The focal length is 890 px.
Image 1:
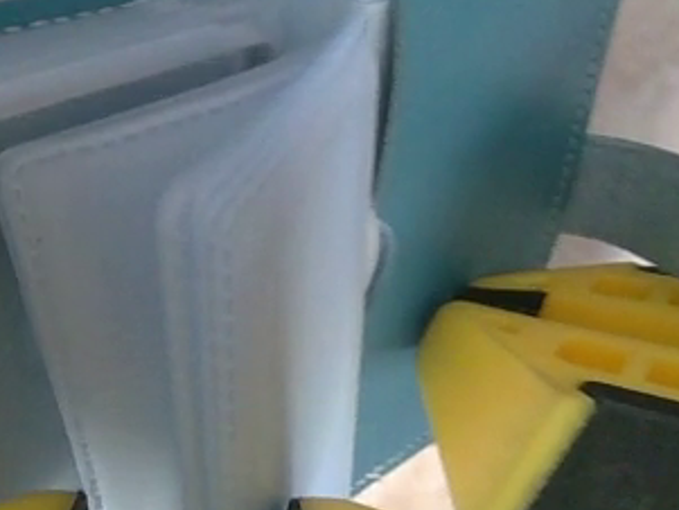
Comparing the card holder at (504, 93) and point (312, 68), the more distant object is the card holder at (504, 93).
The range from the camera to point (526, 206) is 17.7 centimetres.
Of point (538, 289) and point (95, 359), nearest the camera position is point (95, 359).
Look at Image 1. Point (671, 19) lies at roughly 20.2 centimetres from the camera.
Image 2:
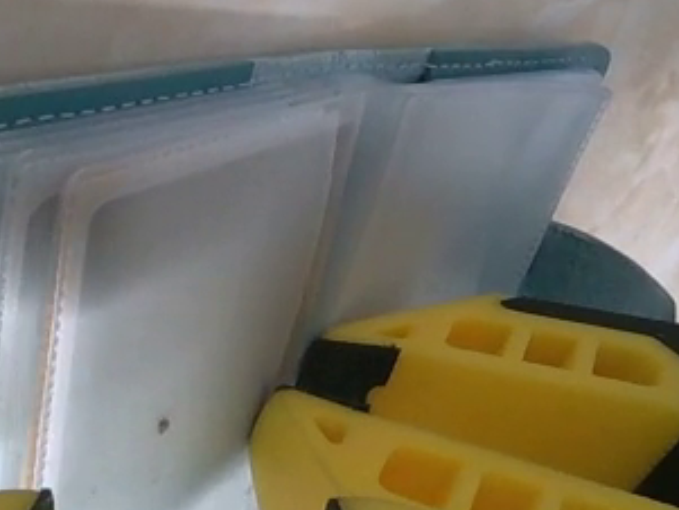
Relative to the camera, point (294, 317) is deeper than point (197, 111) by 3.5 centimetres.
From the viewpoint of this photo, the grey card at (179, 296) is 11.6 centimetres away.
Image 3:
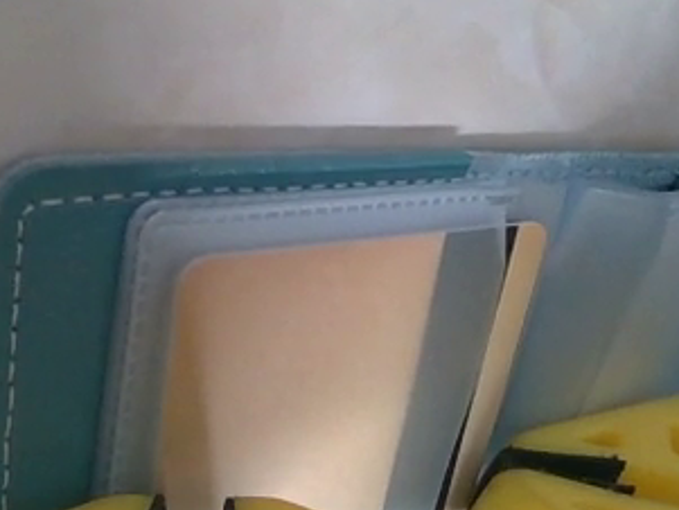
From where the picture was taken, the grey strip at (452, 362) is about 11.8 centimetres away.
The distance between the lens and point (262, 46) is 8.7 centimetres.
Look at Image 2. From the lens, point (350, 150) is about 13.5 centimetres away.
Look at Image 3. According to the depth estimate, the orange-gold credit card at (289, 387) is 10.2 centimetres from the camera.
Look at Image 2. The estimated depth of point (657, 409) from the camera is 14.5 centimetres.
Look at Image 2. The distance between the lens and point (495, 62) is 17.1 centimetres.
